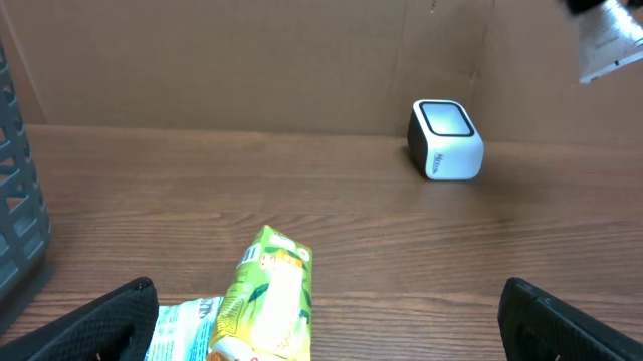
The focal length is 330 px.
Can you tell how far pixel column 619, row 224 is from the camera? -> Its depth is about 0.425 m.
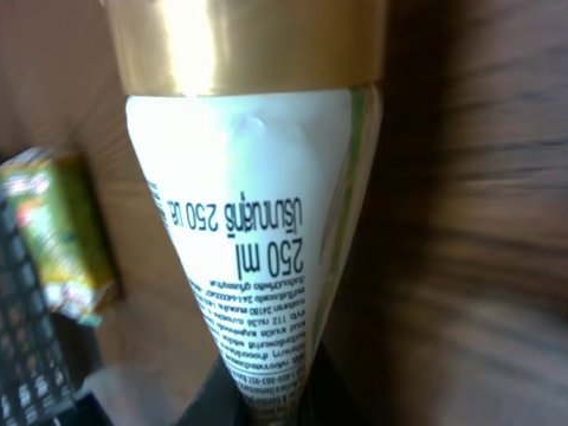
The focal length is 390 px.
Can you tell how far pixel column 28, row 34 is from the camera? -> Its depth is about 0.342 m.
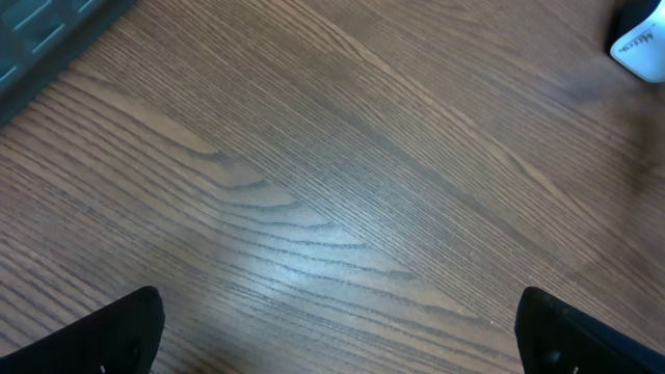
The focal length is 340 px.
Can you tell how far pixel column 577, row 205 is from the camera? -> Its depth is about 0.343 m.
